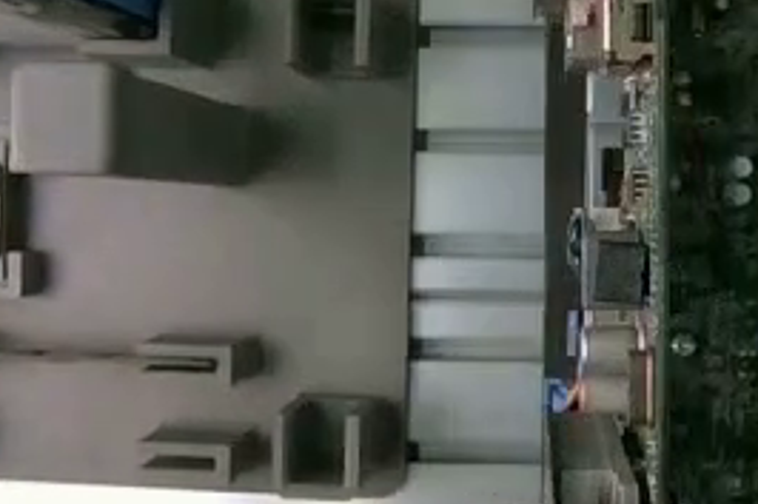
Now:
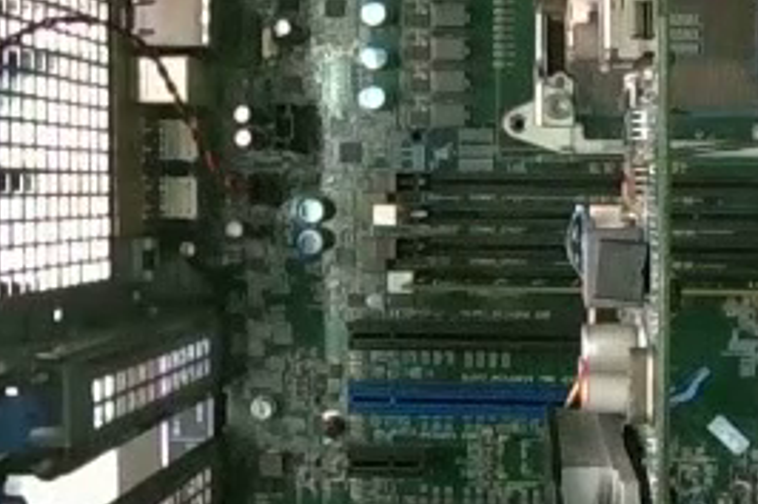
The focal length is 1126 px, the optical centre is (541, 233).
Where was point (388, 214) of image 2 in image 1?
out of view
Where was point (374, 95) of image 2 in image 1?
out of view
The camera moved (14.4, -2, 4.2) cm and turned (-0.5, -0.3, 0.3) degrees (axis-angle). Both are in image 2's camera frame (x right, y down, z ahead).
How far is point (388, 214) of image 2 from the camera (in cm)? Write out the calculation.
In image 1: out of view, so can't triangulate
Depth by eye ≈ 34.0 cm
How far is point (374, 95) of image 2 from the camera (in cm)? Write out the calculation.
In image 1: out of view, so can't triangulate
Depth by eye ≈ 34.8 cm
